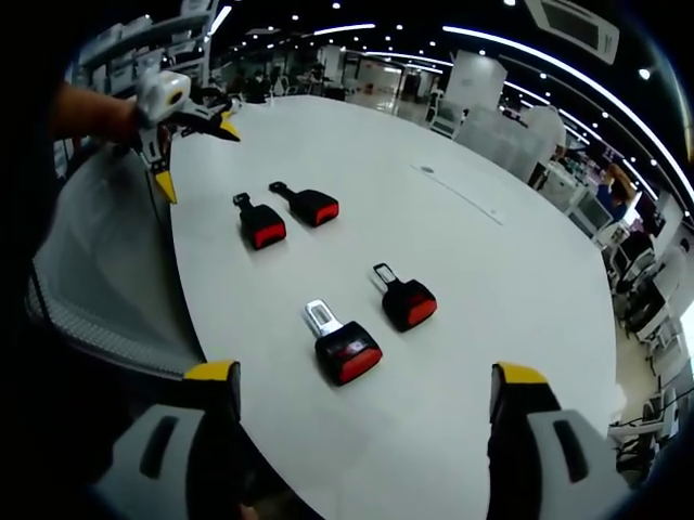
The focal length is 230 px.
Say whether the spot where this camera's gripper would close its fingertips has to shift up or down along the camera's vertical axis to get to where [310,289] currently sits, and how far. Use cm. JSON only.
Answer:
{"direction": "up", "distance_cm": 3.4}

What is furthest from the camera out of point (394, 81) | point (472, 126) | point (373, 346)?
point (394, 81)

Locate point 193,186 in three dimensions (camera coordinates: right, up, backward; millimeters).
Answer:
(-342, 168, -381)

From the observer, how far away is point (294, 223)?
334 millimetres

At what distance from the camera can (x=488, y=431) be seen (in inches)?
6.46

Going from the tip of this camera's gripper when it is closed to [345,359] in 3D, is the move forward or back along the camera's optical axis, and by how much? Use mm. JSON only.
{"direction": "forward", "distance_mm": 60}

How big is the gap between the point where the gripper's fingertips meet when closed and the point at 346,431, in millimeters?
93

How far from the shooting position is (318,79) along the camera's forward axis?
3.834 m

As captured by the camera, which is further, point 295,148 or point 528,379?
point 295,148

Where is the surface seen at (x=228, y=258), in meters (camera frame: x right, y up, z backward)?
(-0.167, 0.009, -0.272)

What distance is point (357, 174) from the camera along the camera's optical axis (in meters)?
0.475

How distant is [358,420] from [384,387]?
4.2 cm

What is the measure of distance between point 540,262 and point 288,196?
530 mm

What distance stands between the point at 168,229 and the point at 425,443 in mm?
475

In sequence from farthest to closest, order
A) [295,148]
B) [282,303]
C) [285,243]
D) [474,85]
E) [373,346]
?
[474,85], [295,148], [285,243], [282,303], [373,346]

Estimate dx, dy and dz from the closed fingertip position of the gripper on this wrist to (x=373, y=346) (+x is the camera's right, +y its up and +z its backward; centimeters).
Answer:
(1.3, -1.1, -7.2)

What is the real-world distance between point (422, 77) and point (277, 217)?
558.4cm

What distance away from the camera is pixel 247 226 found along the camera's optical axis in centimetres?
27.5

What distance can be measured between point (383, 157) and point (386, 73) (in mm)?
5412

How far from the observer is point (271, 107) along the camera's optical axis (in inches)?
40.51

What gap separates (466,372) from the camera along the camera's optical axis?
21.3 cm

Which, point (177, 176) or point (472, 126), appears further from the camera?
point (472, 126)

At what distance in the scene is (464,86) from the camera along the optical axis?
332.5 cm

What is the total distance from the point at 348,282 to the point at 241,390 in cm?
17.2

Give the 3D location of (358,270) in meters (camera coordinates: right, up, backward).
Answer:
(0.005, -0.006, -0.291)

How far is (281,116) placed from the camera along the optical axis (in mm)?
853

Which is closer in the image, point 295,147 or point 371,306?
point 371,306
